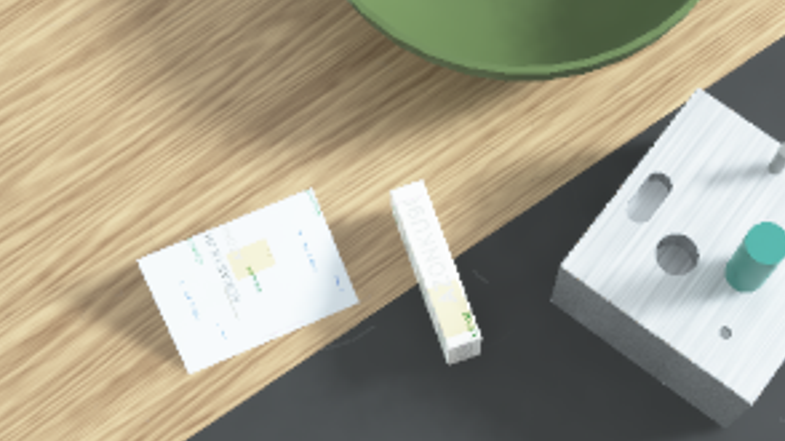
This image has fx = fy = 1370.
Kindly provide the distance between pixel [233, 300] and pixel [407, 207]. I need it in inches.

3.2

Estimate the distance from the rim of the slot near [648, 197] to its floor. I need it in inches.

0.4

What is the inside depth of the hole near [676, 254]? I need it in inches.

0.6

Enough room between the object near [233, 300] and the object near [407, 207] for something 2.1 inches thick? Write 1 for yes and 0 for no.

0

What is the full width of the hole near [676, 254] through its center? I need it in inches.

0.7

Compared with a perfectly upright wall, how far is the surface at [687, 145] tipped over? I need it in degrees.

90

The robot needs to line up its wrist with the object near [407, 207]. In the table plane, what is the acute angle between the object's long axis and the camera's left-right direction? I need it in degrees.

71

